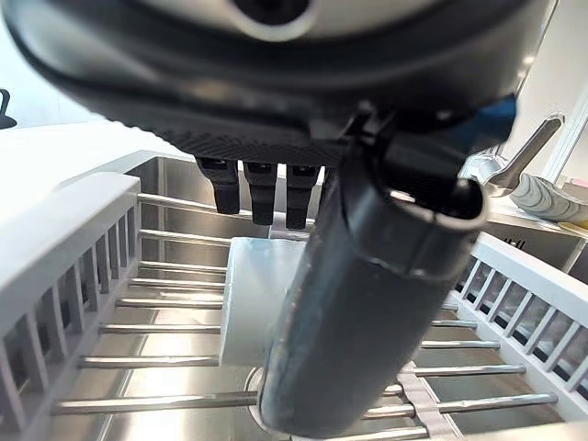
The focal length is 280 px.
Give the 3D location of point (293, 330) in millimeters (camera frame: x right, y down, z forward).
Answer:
(-3, 25, 72)

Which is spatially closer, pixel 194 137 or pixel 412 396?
pixel 194 137

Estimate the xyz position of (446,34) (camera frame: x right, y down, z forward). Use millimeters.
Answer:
(21, -29, 41)

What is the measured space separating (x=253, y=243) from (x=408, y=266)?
0.330 feet

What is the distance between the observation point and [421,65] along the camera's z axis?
0.044 m

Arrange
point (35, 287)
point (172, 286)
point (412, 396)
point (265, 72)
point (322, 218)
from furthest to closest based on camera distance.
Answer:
point (172, 286) → point (412, 396) → point (35, 287) → point (322, 218) → point (265, 72)

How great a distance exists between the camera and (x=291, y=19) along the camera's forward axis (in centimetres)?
4.1

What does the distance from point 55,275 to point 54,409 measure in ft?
0.216

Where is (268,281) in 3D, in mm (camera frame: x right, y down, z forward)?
(-17, 23, 130)

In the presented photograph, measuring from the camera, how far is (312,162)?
0.077m

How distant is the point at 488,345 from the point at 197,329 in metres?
0.236

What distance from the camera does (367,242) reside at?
5.4 centimetres

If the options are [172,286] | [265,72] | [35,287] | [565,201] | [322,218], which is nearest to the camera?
[265,72]

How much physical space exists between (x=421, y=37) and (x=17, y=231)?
0.630 feet

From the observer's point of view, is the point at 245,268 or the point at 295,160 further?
the point at 245,268

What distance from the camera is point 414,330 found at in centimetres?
6.5

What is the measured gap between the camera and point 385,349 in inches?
2.63

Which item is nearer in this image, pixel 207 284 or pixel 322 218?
pixel 322 218

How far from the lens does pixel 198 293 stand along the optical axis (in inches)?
11.10

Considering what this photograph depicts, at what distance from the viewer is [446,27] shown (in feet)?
0.134

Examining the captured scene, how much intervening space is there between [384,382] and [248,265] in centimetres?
8.1

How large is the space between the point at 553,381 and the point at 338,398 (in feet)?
0.736

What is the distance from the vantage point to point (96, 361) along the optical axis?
0.522 ft
